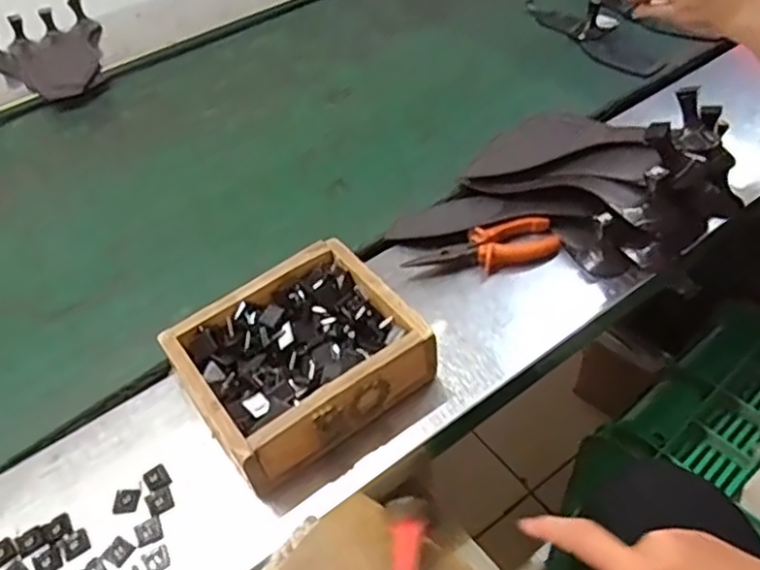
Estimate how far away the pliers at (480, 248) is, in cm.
63.2
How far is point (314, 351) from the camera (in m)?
0.507
